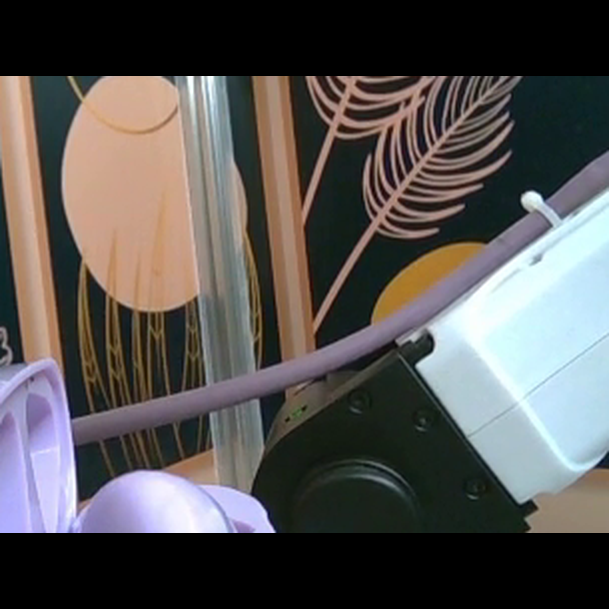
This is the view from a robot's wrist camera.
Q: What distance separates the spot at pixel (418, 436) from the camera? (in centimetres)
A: Somewhere near 21.3 centimeters.
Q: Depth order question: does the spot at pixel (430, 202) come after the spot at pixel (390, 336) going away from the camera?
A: yes
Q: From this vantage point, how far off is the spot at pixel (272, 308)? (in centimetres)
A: That's 87.2 centimeters.
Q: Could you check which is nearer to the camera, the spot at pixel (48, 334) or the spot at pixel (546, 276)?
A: The spot at pixel (546, 276) is the nearer one.
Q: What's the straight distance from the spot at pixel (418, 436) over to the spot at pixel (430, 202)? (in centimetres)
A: Estimated: 58.3 centimeters.
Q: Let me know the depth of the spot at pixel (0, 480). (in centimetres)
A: Maybe 6.6 centimeters.
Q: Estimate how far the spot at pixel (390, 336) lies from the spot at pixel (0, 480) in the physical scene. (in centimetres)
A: Estimated: 17.1 centimeters.
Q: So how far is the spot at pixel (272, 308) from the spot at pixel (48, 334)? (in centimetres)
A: Roughly 27.1 centimeters.
